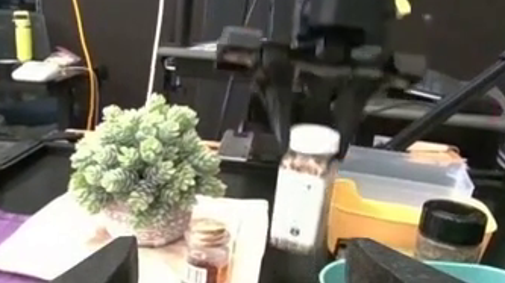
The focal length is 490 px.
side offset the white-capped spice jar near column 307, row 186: right 9.3 cm
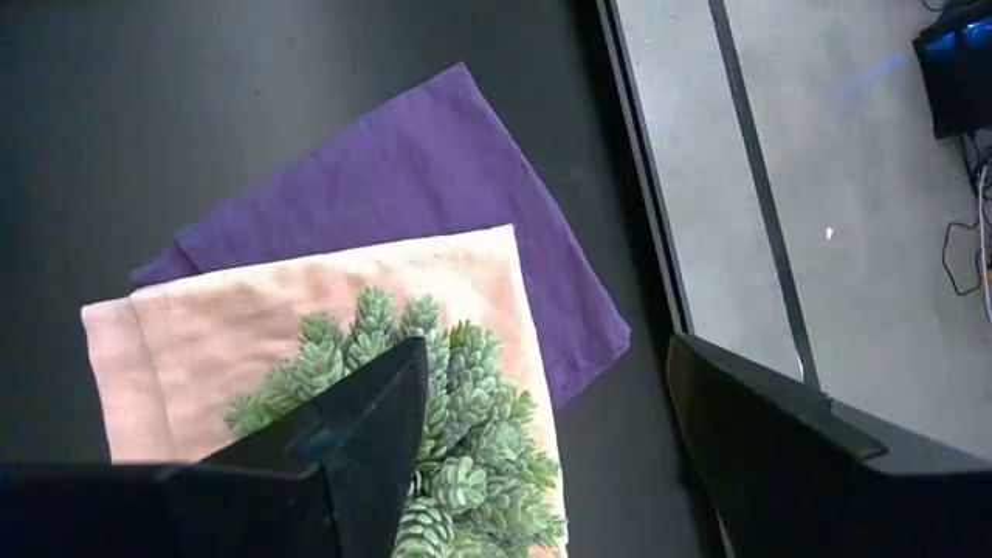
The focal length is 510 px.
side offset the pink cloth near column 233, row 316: left 15.3 cm
